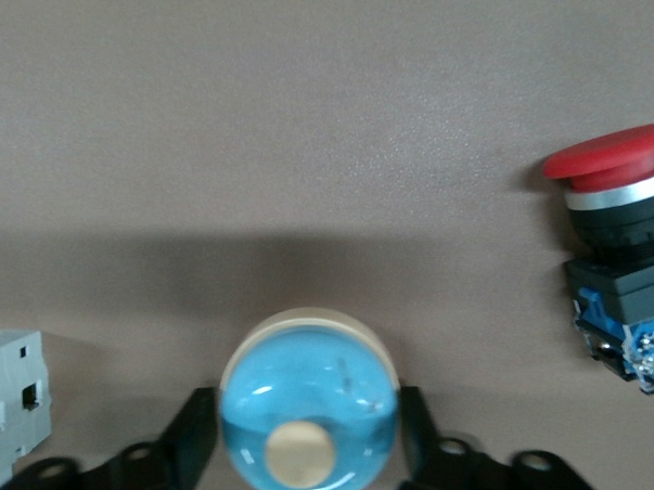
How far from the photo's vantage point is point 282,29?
0.475 ft

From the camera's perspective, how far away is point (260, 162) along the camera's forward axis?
0.150 metres

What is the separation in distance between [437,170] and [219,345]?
10.2 centimetres

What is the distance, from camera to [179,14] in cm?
14.5

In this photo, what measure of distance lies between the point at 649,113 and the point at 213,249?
0.527 ft

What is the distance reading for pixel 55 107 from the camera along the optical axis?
15.0 cm

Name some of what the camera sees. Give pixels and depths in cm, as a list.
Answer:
- shiny red plastic push button [624,249]: 12.5 cm
- glossy pale-blue bell [309,417]: 11.9 cm
- matt grey-white plastic block [13,396]: 14.5 cm

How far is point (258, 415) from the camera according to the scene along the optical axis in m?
0.121

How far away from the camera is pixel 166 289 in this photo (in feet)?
0.512

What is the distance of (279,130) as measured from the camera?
0.487ft

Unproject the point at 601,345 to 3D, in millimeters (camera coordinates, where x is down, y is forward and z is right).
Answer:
(35, 144, 97)

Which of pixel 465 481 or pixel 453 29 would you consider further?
pixel 453 29

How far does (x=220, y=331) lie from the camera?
0.157m

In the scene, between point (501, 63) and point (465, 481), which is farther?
point (501, 63)

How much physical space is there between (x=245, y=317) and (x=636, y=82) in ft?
0.525

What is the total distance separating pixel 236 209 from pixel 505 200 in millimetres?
96

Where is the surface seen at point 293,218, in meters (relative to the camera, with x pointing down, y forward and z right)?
(-0.009, 0.151, -0.012)
